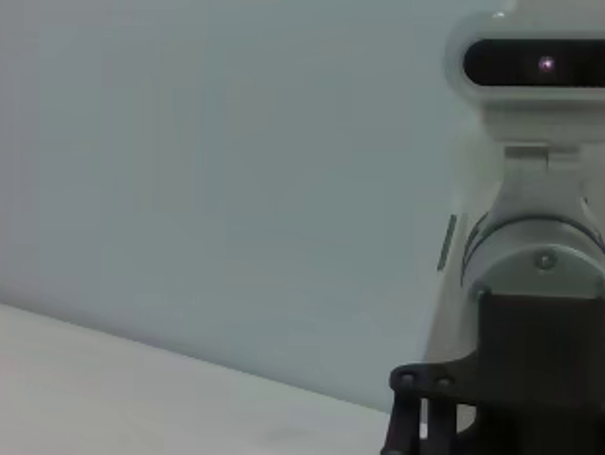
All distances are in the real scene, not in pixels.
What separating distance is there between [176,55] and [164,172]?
8.8 cm

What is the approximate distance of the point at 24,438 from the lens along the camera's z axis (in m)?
0.669

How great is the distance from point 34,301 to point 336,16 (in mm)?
318

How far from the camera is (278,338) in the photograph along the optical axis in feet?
2.961

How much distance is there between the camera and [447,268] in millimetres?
880

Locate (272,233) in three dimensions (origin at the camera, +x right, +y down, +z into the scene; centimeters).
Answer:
(-2.3, 0.4, 89.3)

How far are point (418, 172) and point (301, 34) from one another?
0.439 feet

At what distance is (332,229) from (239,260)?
0.075 metres

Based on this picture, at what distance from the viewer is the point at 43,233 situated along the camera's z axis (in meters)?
0.917

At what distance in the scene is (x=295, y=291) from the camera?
0.896m

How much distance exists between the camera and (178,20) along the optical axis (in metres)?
0.882

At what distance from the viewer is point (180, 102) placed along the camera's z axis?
2.918 feet

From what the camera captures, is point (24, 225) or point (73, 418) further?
point (24, 225)

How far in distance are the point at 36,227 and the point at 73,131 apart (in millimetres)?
79

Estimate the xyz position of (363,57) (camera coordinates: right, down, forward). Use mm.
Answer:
(45, -125, 865)

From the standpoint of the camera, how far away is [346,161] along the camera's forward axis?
87.8 centimetres

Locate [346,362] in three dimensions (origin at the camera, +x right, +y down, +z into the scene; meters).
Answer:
(0.033, 0.102, 0.898)

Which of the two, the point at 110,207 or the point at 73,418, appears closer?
the point at 73,418

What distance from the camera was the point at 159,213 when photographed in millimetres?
903

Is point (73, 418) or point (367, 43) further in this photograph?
point (367, 43)

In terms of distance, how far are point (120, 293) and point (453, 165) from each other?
0.893ft
